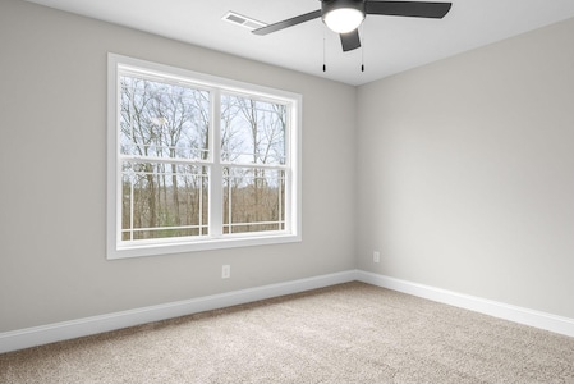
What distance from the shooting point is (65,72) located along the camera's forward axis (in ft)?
9.88

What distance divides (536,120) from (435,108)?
40.0 inches

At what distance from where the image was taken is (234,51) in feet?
12.5

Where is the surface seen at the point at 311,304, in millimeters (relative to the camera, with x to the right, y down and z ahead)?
(251, 1124, 3883)

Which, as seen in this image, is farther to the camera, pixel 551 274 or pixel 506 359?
pixel 551 274

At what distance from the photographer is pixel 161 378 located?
236 cm

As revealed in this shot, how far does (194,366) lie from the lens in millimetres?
2510

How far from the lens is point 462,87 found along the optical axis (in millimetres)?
3746

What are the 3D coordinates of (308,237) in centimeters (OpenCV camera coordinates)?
(26, 53, 449)

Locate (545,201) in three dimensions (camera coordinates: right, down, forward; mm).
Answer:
(2157, 80, 3137)

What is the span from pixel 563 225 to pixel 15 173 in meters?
4.16

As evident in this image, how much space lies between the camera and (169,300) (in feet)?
11.4

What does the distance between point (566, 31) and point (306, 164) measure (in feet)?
8.77

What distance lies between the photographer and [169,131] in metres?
3.62

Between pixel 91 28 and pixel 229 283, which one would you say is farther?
pixel 229 283

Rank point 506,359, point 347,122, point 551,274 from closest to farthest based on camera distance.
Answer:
point 506,359 < point 551,274 < point 347,122

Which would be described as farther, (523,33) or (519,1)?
(523,33)

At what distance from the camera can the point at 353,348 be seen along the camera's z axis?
277 cm

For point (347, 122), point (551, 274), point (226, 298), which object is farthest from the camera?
point (347, 122)

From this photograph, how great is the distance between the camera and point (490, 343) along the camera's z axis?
2.83m

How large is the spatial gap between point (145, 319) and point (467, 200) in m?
3.15

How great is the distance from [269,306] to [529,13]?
333 cm

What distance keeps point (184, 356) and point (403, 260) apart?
104 inches
